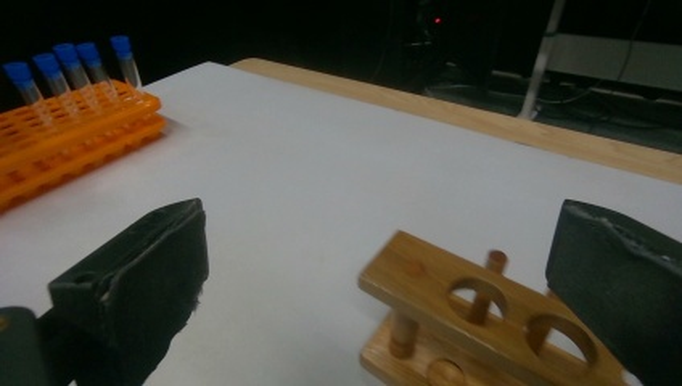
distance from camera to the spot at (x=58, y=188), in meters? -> 0.358m.
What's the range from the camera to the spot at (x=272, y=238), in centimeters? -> 28.7cm.
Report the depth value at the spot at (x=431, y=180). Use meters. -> 0.335m.
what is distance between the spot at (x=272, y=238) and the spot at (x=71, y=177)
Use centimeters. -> 25.4cm.
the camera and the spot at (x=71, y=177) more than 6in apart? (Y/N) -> Y.
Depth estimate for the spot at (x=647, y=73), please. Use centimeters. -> 128.9cm.
